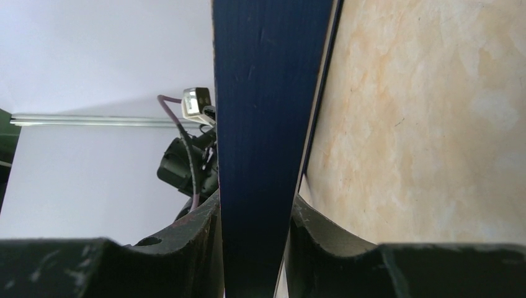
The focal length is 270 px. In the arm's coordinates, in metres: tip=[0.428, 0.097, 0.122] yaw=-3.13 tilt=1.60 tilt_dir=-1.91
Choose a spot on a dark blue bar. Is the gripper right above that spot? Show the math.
Dark blue bar: at (271, 31)
Spot straight below the gripper: (437, 200)
Gap right in the image ≈ 0.086 m, ignoring height (the point only appears left of the landing spot because of the viewpoint)
Gap up in the image ≈ -0.060 m, ignoring height (the point only appears above the landing spot because of the viewpoint)
Image right, in the arm's axes = (cos(yaw), sin(yaw)) = (cos(-3.13), sin(-3.13)) = (-1.000, -0.012)
Image up, in the arm's axes = (-sin(yaw), cos(yaw)) = (0.012, -1.000)
Move = gap right · image right + gap up · image up = 0.086 · (-1.000, -0.012) + (-0.060) · (0.012, -1.000) = (-0.087, 0.059) m
Goal = tip + move = (0.428, 0.097) + (-0.087, 0.059) = (0.341, 0.156) m
Length of the move = √((-0.087)² + 0.059²) = 0.105 m
Lined up (within 0.02 m)? 0.105 ≥ 0.02, so no
